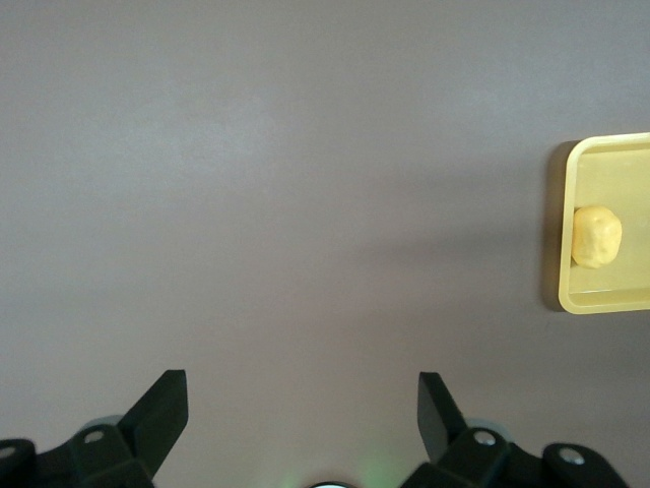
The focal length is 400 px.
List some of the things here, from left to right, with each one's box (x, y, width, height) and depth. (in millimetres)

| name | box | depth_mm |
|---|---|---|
| yellow plastic tray | [559, 132, 91, 182] | 568 |
| yellow potato | [572, 206, 51, 63] | 549 |

